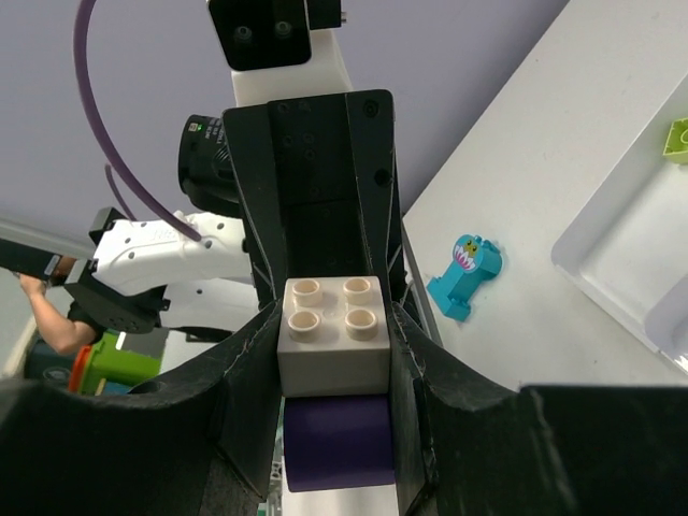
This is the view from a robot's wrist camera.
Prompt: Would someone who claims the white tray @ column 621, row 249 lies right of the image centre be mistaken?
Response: no

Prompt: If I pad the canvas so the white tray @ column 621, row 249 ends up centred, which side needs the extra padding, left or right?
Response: right

